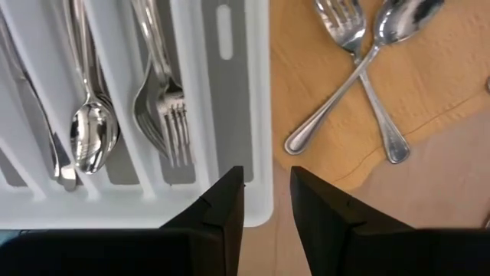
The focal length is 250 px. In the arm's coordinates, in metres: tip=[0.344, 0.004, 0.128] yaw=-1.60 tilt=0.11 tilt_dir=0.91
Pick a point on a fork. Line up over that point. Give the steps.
Fork: at (165, 100)
Spot straight below the gripper: (267, 129)
Gap right in the picture ≈ -0.085 m
Gap up in the picture ≈ 0.018 m
Picture right, in the arm's axes = (cos(yaw), sin(yaw)) = (cos(-1.60), sin(-1.60)) = (-0.029, -1.000)
Picture up, in the arm's axes = (-sin(yaw), cos(yaw)) = (1.000, -0.029)
Move = gap right × picture right + gap up × picture up = -0.085 × (-0.029, -1.000) + 0.018 × (1.000, -0.029) = (0.020, 0.084) m
New position = tip + move = (0.344, 0.004) + (0.020, 0.084) = (0.364, 0.088) m
Distance to move = √(0.020² + 0.084²) = 0.086 m
Lined up to begin with (within 0.02 m)? 0.086 ≥ 0.02, so no
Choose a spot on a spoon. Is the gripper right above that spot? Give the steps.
Spoon: at (91, 134)
Spot straight below the gripper: (267, 129)
Gap right in the picture ≈ -0.150 m
Gap up in the picture ≈ -0.011 m
Picture right, in the arm's axes = (cos(yaw), sin(yaw)) = (cos(-1.60), sin(-1.60)) = (-0.029, -1.000)
Picture up, in the arm's axes = (-sin(yaw), cos(yaw)) = (1.000, -0.029)
Move = gap right × picture right + gap up × picture up = -0.150 × (-0.029, -1.000) + (-0.011) × (1.000, -0.029) = (-0.007, 0.150) m
New position = tip + move = (0.344, 0.004) + (-0.007, 0.150) = (0.337, 0.154) m
Distance to move = √((-0.007)² + 0.150²) = 0.150 m
Lined up (within 0.02 m)? 0.150 ≥ 0.02, so no
